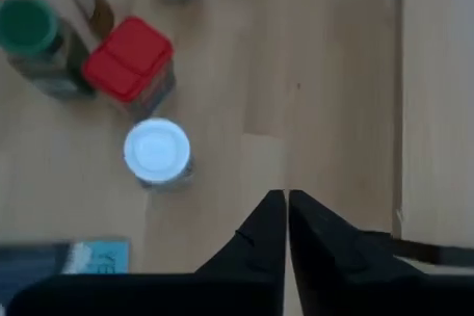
The fingertips would draw level with the pale lid after a forward move of 12.1cm.
Distance from the claw tips to the jar at pixel (40, 42) is estimated at 22.2cm.
The lateral and vertical move bringing the gripper in line with the red-lidded tin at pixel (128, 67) is 10.9cm to the left and 2.1cm up.
The approach-axis offset between the TCP and the red-lidded tin is 17.4cm.
